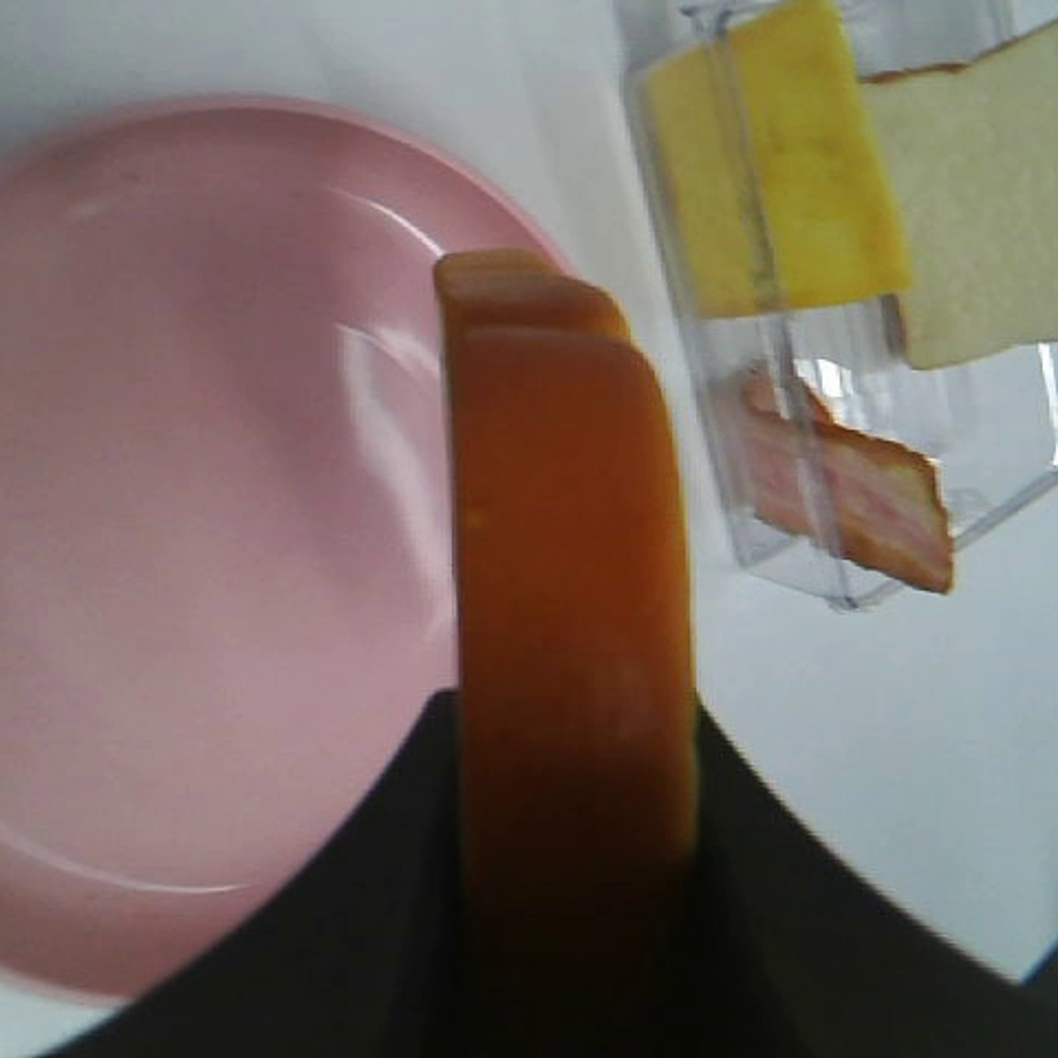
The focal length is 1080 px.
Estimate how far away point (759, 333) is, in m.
0.329
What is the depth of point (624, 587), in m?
0.081
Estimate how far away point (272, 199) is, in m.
0.273
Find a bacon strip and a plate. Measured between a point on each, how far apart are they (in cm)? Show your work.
Bacon strip: pixel (895, 527), depth ~ 30.4 cm
Plate: pixel (155, 538), depth ~ 26.5 cm
Offset in the image plane ~ 19.2 cm
Depth offset = 30.4 - 26.5 = 3.9 cm
Straight-line distance = sqrt(offset in the image plane**2 + depth offset**2) = sqrt(19.2**2 + 3.9**2) = 19.6 cm
